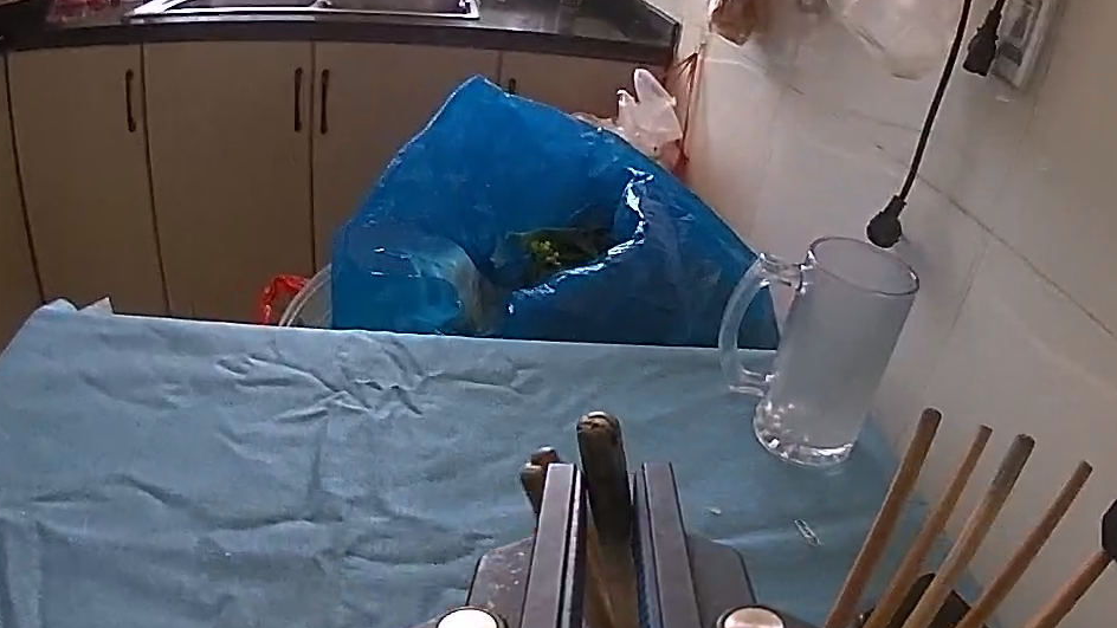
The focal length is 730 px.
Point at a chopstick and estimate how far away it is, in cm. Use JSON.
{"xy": [869, 554], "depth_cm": 24.4}
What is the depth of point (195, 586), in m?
0.323
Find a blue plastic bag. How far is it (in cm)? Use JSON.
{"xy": [428, 256], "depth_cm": 75.7}
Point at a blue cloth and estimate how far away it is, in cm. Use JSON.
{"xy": [153, 506], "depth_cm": 35.8}
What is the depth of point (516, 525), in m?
0.415
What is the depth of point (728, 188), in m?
1.140
